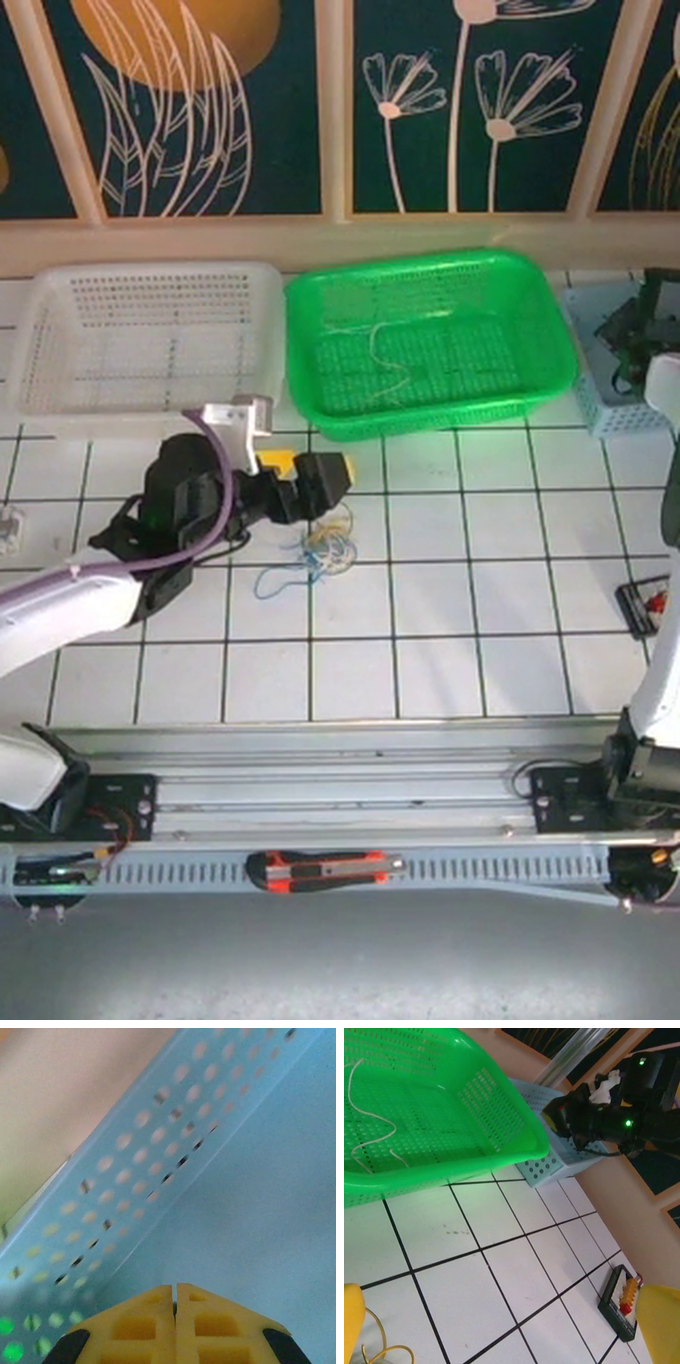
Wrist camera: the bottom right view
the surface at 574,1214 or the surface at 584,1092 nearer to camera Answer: the surface at 584,1092
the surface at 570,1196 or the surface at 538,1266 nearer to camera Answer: the surface at 538,1266
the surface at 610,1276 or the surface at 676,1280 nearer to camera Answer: the surface at 610,1276
